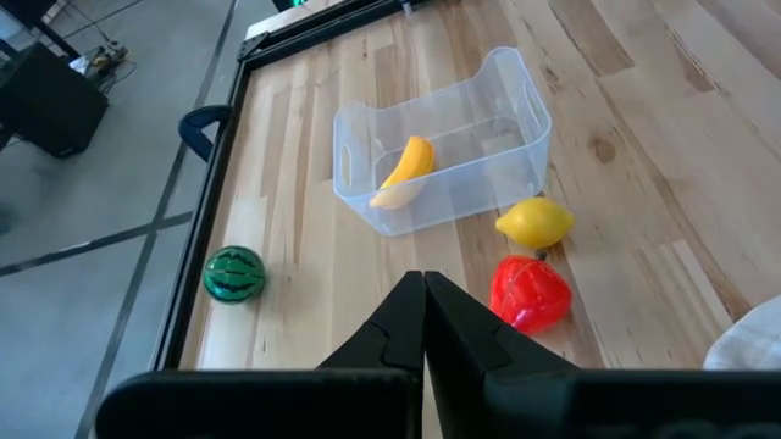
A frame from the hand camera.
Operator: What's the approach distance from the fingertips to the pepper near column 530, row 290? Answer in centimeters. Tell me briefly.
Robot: Roughly 16.2 centimetres.
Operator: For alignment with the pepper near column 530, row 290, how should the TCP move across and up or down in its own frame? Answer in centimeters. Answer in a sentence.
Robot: Go 9.1 centimetres to the right and 9.1 centimetres down.
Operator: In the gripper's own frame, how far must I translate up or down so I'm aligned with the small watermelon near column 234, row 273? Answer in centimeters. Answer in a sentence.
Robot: The gripper should go 13.0 centimetres down.
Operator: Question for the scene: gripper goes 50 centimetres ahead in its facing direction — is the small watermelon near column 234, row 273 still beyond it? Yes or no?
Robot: No.
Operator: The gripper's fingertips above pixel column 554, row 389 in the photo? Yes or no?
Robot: Yes.
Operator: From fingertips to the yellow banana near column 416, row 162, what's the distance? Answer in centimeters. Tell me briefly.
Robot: Around 31.1 centimetres, I'd say.
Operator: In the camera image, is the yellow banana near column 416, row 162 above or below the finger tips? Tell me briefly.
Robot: In the camera image, the yellow banana near column 416, row 162 is above the finger tips.
